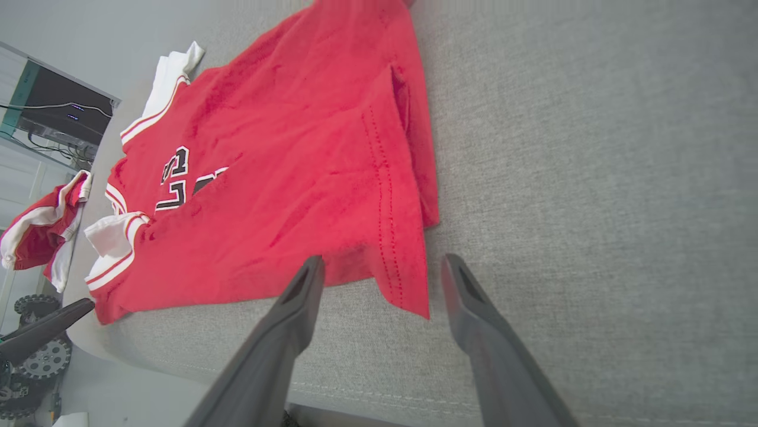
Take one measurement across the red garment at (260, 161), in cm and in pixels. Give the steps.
Physical size ≈ 18.1 cm
Edge pixels: (259, 38), (263, 297)
Size in pixels = sqrt((263 - 259)^2 + (297 - 38)^2) = 259 px
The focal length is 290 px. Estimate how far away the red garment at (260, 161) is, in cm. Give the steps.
Distance from the camera = focal length * physical size / size in pixels = 290 * 18.1 / 259 = 20.3 cm
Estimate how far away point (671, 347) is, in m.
0.090
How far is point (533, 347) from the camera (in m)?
0.110
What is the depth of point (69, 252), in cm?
46.4
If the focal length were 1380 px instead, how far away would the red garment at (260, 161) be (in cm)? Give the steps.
Distance from the camera = focal length * physical size / size in pixels = 1380 * 18.1 / 259 = 96.4 cm
